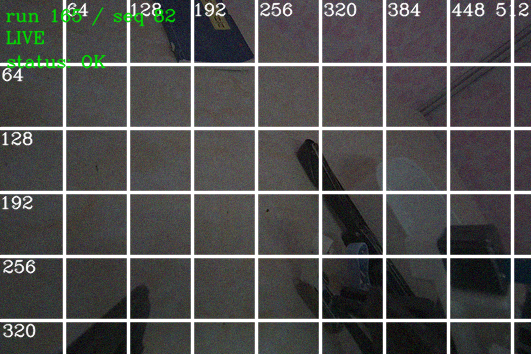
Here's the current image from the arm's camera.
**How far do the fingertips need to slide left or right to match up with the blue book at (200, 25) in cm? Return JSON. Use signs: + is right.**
{"right_cm": -8.8}

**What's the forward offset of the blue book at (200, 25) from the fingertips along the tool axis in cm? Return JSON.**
{"result_cm": 37.9}

